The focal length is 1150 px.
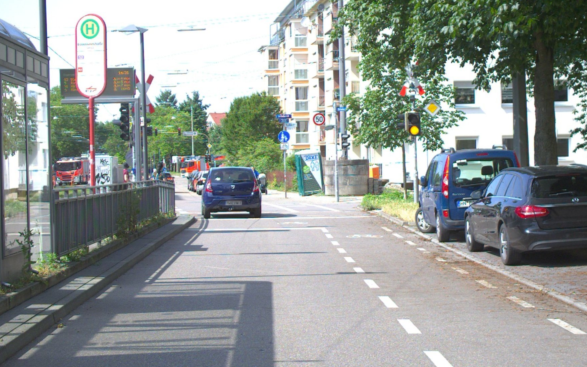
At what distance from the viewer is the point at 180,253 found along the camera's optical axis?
2027 centimetres

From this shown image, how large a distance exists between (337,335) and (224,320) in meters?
1.39

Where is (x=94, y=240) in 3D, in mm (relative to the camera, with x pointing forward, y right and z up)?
(16683, -2896, -822)

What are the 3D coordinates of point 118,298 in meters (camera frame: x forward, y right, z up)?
(13.27, -2.02, -1.32)

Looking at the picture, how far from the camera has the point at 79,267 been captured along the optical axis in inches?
572

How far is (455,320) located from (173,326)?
2.76 metres

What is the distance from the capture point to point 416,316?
38.5 ft

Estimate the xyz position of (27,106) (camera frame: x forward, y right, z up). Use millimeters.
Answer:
(12303, -2855, 823)

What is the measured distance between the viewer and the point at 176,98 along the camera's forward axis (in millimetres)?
35857

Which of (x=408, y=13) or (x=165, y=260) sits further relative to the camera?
(x=408, y=13)

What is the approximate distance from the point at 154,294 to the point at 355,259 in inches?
236

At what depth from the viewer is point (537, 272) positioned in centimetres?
1653

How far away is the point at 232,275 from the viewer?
53.5 feet

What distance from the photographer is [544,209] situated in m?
16.5

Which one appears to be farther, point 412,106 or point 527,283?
point 412,106

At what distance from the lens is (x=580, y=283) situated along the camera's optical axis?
14683 mm

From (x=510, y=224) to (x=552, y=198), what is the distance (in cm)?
126

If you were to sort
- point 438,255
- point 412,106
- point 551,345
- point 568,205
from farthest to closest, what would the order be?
1. point 412,106
2. point 438,255
3. point 568,205
4. point 551,345

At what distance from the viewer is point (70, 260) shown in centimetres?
1498

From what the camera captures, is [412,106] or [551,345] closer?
[551,345]

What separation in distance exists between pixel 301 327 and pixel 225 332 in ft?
2.77

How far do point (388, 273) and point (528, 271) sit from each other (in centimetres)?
203

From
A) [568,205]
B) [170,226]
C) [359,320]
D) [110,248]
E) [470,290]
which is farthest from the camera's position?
[170,226]
